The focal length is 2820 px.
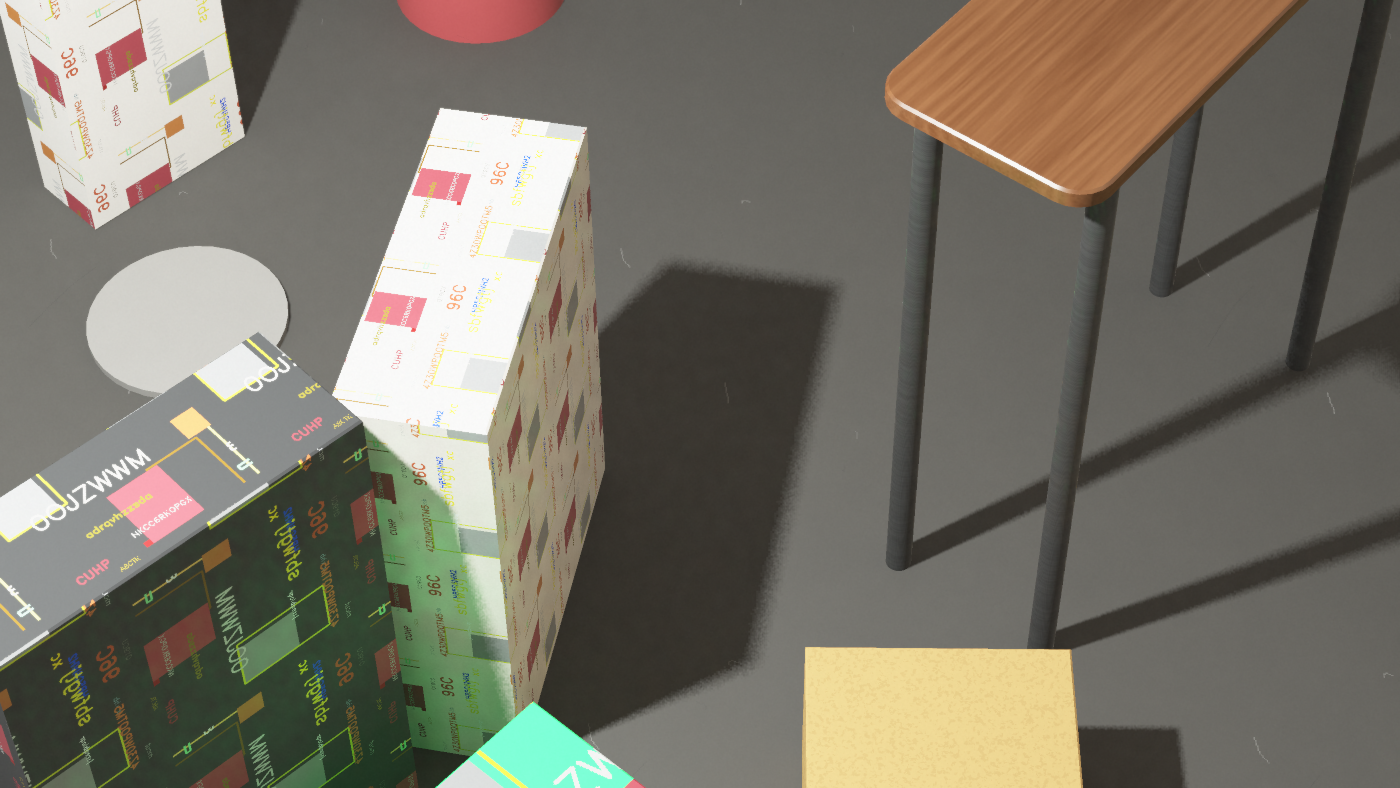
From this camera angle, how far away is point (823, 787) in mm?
1032

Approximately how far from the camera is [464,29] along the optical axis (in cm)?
140.6

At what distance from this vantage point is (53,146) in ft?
4.289

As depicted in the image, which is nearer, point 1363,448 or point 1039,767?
point 1039,767

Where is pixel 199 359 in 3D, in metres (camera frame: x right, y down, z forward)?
(-0.225, -0.015, 1.268)

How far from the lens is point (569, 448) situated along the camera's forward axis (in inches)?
44.71

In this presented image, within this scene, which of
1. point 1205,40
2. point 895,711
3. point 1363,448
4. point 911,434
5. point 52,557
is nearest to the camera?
point 52,557

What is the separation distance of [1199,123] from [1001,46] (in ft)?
0.831

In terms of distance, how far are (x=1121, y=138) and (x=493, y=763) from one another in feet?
1.048

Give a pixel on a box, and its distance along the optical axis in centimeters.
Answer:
(482, 416), 97.9 centimeters

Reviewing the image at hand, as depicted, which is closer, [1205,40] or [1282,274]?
[1205,40]

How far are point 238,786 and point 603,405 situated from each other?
294 millimetres

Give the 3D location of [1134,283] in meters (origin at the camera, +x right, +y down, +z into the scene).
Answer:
(0.200, -0.051, 1.299)

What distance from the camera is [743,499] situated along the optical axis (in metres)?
1.217

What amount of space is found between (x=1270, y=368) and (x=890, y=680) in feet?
0.976

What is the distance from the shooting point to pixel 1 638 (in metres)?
0.893

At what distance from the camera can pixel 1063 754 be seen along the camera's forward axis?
1.040 meters

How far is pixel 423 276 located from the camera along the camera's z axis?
3.358ft
